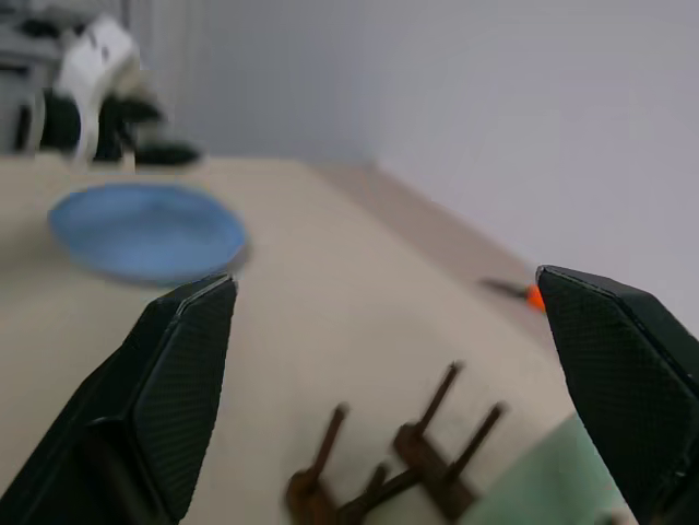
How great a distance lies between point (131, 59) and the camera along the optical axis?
12.51 inches

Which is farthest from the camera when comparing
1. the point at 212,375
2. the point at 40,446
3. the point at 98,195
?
the point at 98,195

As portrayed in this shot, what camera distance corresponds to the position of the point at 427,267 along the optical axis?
603 millimetres

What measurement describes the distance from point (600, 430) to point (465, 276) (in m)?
0.55

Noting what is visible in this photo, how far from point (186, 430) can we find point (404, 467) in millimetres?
281

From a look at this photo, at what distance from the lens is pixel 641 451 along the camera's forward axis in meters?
0.07

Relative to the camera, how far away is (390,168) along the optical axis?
2.810 ft

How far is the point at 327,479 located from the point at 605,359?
257 millimetres

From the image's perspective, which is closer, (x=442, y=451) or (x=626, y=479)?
(x=626, y=479)

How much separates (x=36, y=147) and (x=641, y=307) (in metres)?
0.36

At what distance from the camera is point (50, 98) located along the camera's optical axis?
11.59 inches

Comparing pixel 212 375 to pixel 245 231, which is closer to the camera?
pixel 212 375

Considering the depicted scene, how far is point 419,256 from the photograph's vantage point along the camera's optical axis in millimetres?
625

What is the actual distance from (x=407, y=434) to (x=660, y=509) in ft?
0.90

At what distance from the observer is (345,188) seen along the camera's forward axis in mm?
789

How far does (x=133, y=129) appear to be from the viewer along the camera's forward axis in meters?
0.33

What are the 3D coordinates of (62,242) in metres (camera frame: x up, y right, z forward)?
(0.019, -0.271, 0.412)

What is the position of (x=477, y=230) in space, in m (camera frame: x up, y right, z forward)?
(0.054, 0.233, 0.751)

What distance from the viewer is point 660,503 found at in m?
0.06

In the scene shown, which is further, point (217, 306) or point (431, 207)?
point (431, 207)

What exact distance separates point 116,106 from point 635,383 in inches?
14.11

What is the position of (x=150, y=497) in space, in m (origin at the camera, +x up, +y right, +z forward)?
(-0.035, -0.029, 0.063)

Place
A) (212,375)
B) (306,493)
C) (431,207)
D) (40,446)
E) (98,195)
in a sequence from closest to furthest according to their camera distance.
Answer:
(40,446)
(212,375)
(306,493)
(98,195)
(431,207)
